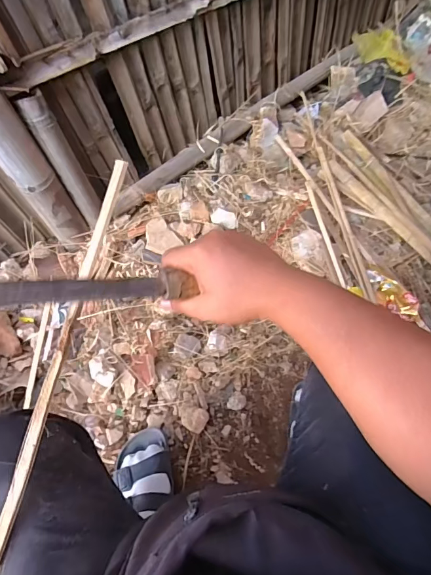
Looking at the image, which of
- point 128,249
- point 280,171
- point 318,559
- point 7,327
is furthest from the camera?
point 280,171

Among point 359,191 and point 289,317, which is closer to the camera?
point 289,317

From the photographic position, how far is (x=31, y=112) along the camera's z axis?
26.27 inches

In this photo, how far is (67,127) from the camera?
0.785 m

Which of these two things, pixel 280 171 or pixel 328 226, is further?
pixel 280 171

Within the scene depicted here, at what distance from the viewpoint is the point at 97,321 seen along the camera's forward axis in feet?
2.788

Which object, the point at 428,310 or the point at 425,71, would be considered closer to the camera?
the point at 428,310

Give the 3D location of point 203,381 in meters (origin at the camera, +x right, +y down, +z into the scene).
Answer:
(-0.024, 0.190, 0.800)

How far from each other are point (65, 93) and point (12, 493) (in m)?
0.668

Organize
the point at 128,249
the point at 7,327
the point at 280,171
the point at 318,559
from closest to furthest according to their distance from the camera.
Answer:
the point at 318,559, the point at 7,327, the point at 128,249, the point at 280,171

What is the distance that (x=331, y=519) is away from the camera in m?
0.357

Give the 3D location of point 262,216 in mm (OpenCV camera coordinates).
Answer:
(111, -169, 943)

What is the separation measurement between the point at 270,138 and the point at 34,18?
0.590 m

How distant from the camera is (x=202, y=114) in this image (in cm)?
96.5

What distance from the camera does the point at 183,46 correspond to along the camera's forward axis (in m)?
0.821

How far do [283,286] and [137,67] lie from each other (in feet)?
2.149

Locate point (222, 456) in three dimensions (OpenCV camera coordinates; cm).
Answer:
(1.3, 32.2, 75.6)

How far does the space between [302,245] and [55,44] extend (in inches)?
23.71

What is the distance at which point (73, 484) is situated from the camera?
0.401 metres

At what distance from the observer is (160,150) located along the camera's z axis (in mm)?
951

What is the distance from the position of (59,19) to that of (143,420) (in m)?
0.724

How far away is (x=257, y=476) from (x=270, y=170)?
699 millimetres

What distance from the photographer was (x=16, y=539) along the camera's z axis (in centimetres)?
35.3
